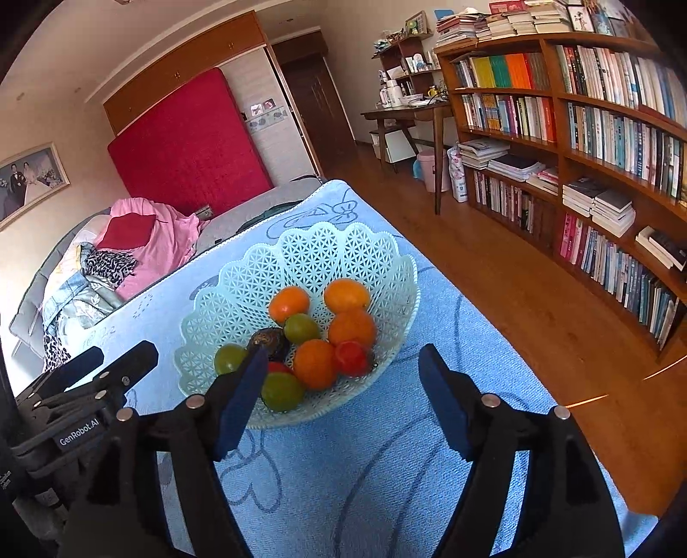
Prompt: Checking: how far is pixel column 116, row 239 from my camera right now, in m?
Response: 1.32 metres.

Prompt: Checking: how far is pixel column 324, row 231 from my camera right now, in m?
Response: 0.28 metres.

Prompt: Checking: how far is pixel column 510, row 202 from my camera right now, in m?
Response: 1.28 metres.

